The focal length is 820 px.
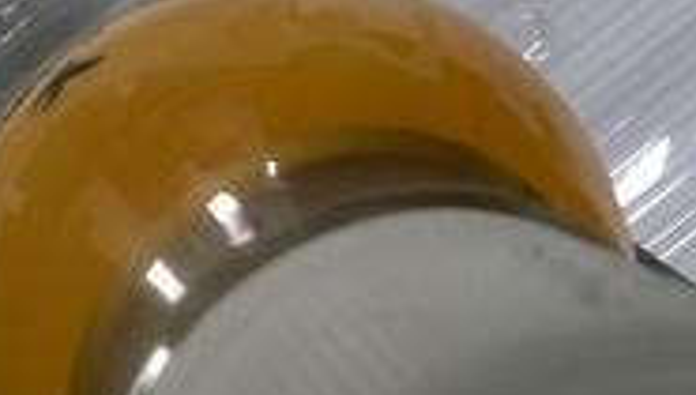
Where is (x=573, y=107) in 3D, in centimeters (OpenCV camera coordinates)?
(6.0, -2.5, 24.1)

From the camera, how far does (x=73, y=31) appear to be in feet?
0.60

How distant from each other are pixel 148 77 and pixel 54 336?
27mm

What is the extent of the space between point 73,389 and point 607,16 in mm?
204

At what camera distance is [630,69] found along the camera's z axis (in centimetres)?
24.5

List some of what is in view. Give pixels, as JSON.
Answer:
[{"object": "orange bulb", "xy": [197, 201]}]

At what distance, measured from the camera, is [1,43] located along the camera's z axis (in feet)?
0.59

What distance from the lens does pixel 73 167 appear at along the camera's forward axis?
7.5 centimetres

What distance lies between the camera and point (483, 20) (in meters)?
0.23

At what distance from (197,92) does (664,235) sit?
201mm

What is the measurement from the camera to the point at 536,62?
0.771 feet

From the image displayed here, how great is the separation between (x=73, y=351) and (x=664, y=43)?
0.703ft

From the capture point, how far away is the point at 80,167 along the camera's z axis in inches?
2.94

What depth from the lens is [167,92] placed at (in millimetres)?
77

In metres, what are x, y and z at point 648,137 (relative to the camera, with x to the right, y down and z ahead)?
(0.080, -0.016, 0.246)
